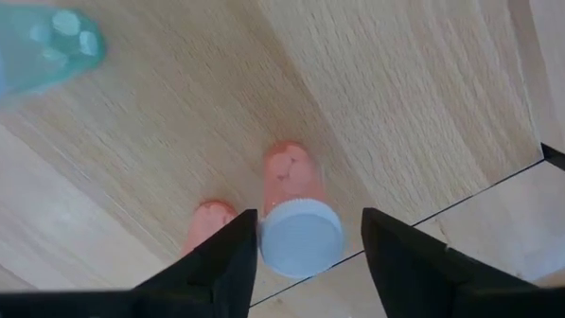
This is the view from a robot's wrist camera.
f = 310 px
- my fingertips and the pink bottle at (295, 213): how far apart (centimeters)? A rough figure will do.
- The gap is 2 centimetres.
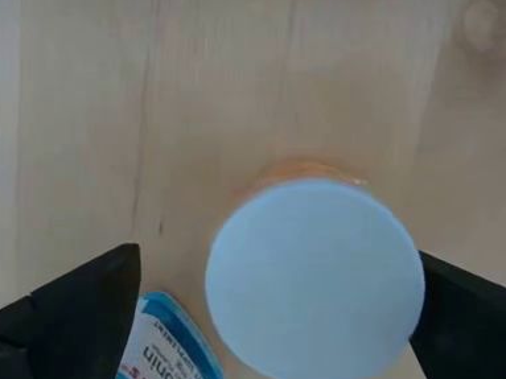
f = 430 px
- my fingertips and the blue-labelled bottle at (164, 377): how far apart (centimeters)? A rough figure will do.
- The gap is 5 centimetres.
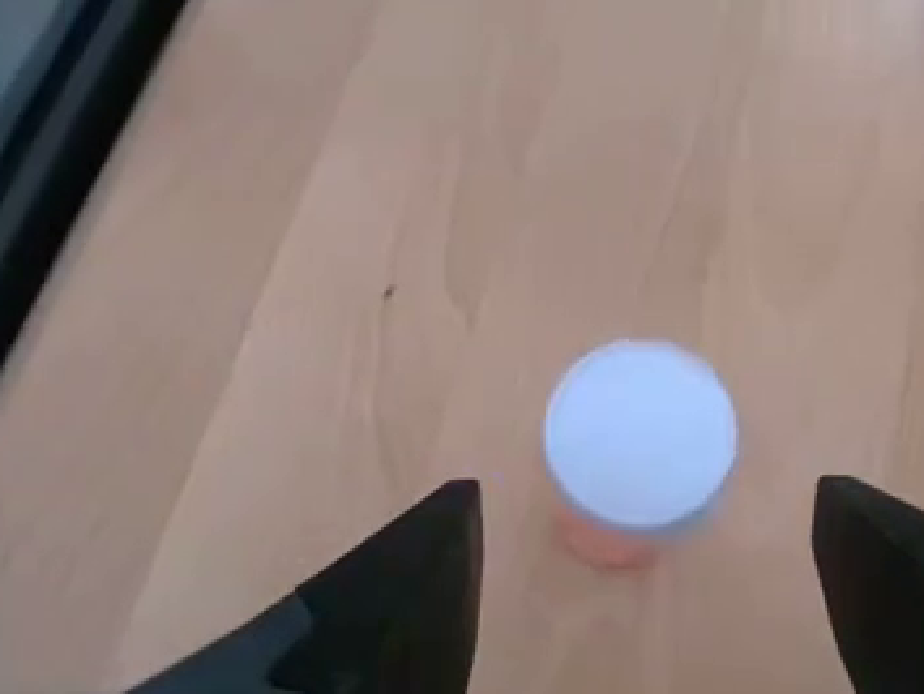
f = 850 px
- my fingertips and the pink bottle at (640, 447): how far apart (centimeters)? A rough figure will do.
- The gap is 1 centimetre.
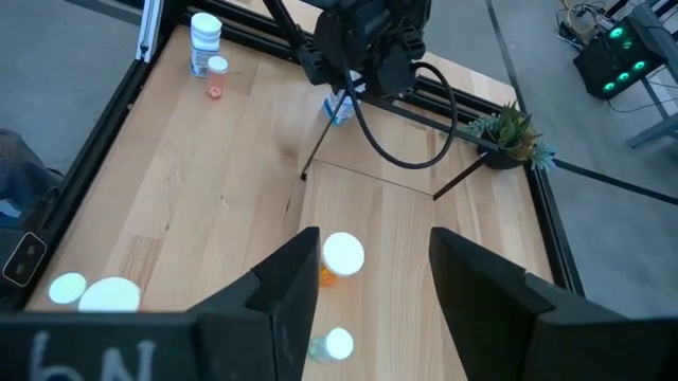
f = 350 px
- my fingertips and the orange bottle at (339, 259): how far apart (centimeters)? A rough figure will do.
- The gap is 25 centimetres.
